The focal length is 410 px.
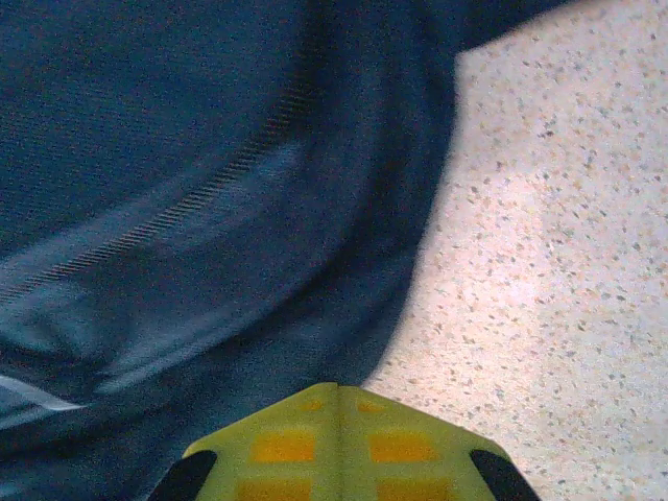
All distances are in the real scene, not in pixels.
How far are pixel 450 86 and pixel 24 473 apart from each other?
279 mm

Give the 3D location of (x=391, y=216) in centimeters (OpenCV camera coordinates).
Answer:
(2.7, -1.8, 19.4)

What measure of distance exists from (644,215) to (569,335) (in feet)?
0.213

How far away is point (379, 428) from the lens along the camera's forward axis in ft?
0.232

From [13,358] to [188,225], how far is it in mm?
111

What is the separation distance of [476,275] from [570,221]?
5.0 cm

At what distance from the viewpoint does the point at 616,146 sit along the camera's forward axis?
18.8 centimetres

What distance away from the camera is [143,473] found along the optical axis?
0.201 metres

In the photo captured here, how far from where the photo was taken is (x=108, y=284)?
0.197 meters

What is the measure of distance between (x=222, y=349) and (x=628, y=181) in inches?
8.20

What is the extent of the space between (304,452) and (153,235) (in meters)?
0.153

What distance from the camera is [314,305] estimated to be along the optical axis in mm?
196

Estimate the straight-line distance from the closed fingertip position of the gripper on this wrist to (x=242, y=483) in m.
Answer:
0.038

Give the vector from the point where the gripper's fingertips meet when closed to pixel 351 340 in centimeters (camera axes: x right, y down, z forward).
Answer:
(0.6, 0.7, 10.3)

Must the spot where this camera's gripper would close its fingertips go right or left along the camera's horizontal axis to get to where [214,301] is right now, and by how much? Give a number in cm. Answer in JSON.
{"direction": "left", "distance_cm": 6.0}

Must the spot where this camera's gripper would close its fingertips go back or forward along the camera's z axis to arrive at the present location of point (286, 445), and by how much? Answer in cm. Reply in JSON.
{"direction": "back", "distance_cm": 2.2}

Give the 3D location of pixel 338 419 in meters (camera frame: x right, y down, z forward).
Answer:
(0.001, 0.029, 0.073)

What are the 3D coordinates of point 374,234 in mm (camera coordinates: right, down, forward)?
(18, -10, 194)

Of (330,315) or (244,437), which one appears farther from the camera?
(330,315)

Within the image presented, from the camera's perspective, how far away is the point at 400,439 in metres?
0.071

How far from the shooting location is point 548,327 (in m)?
0.189

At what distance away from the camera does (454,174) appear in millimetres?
195

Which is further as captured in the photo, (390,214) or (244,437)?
(390,214)

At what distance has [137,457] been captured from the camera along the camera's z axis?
0.665 ft

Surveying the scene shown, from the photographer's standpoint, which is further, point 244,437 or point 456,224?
point 456,224
